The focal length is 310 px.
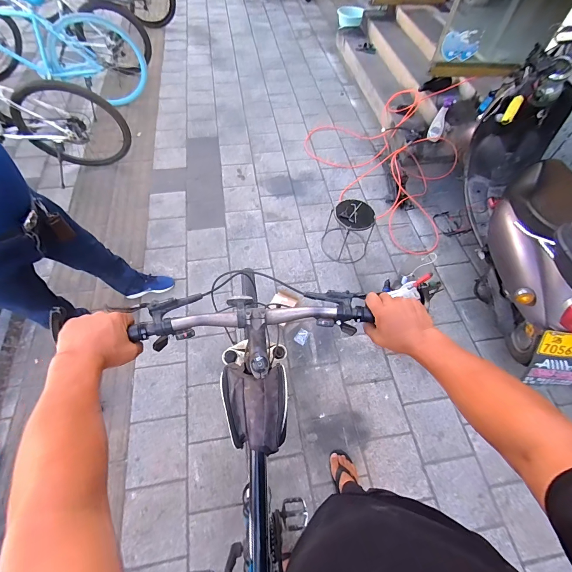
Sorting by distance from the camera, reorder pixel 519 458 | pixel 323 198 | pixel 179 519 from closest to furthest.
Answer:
1. pixel 519 458
2. pixel 179 519
3. pixel 323 198

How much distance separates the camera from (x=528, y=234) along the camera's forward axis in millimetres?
1224

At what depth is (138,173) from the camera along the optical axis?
2205 mm

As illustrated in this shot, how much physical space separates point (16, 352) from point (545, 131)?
9.271ft

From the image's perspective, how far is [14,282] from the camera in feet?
3.452

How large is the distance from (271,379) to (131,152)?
2257 millimetres

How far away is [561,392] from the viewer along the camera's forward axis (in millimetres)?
1527

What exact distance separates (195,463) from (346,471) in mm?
627

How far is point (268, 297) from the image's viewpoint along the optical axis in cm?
181.5

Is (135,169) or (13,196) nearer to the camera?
(13,196)

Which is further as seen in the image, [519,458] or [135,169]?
[135,169]

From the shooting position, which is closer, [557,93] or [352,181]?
[557,93]

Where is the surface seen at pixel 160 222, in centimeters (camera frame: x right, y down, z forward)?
(-79.8, -40.7, 198.1)

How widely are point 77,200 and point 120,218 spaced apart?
356 millimetres

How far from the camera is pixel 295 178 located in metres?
2.245

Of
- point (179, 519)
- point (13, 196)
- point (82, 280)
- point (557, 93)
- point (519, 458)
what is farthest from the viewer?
point (82, 280)

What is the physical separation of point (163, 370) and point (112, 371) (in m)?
0.221

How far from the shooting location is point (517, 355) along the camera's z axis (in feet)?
4.975

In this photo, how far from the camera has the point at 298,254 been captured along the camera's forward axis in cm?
190.5

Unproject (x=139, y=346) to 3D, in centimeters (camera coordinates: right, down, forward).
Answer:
(-26.2, 10.9, 55.7)

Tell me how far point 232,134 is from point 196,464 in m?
2.272

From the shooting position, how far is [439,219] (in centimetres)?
206.6

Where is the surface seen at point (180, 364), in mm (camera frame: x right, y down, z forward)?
(-518, 385, 1521)
